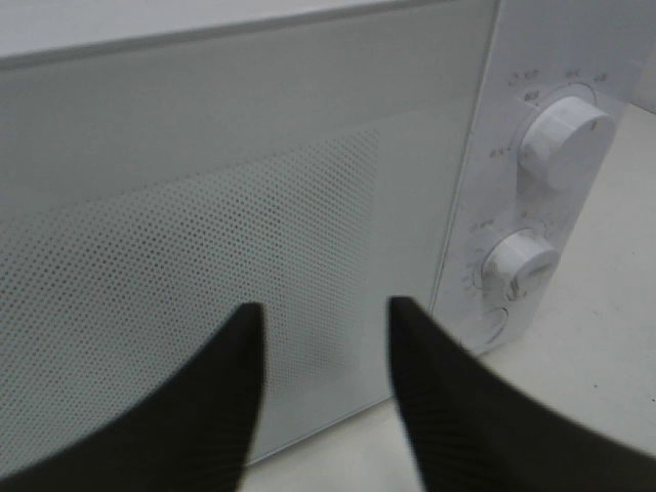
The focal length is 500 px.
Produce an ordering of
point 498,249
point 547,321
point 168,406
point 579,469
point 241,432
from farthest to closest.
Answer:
point 547,321 > point 498,249 > point 241,432 > point 168,406 > point 579,469

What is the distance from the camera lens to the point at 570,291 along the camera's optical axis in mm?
394

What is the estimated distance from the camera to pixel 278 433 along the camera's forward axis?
0.26m

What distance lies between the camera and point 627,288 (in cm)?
39.6

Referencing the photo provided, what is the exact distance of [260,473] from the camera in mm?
296

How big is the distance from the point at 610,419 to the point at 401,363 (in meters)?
0.27

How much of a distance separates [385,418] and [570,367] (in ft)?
0.42

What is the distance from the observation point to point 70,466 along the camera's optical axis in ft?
0.20

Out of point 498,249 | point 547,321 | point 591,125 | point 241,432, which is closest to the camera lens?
point 241,432

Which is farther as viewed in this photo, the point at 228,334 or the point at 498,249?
the point at 498,249

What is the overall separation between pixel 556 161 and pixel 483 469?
0.576ft

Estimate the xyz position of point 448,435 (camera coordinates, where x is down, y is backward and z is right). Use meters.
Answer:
(0.032, -0.077, 0.018)

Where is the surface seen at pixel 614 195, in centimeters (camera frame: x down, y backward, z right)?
(-2.7, -49.3, 27.9)

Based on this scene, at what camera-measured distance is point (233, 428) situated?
9.2cm

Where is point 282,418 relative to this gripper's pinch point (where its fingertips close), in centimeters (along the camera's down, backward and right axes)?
(6.6, -13.5, -2.2)

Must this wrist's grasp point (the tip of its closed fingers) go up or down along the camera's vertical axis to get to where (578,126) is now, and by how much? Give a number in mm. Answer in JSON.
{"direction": "up", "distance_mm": 70}

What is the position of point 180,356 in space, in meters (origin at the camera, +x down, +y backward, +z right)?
(0.050, -0.193, -0.055)

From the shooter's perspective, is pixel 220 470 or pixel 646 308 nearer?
pixel 220 470

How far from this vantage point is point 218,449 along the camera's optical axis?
81mm

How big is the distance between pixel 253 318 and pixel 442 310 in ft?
0.58

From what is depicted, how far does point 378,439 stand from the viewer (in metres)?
0.31

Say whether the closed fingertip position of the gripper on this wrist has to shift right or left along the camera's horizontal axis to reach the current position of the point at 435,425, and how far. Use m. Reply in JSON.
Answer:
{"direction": "right", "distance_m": 0.018}

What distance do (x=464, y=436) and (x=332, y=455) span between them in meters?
0.26

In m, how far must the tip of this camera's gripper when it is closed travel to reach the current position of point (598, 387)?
0.28

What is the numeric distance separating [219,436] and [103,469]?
0.077 ft

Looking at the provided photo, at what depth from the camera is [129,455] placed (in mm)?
64

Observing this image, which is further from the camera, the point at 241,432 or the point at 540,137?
the point at 540,137
